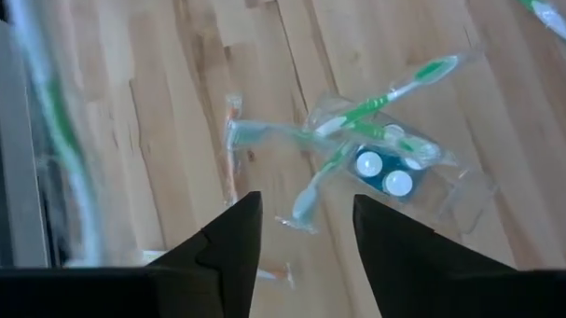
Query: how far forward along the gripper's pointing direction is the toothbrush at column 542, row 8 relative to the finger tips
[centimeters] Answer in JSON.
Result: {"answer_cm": 28.5}
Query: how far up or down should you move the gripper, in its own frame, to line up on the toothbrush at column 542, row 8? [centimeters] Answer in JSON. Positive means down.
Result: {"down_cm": -9.4}
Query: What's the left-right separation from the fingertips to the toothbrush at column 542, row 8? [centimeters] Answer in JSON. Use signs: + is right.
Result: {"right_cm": 29.0}
